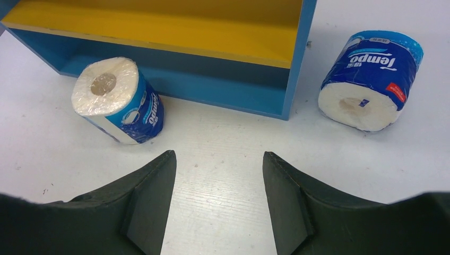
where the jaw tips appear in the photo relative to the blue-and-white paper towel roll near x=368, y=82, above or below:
Below
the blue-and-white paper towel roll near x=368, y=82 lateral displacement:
Right by 18.5 centimeters
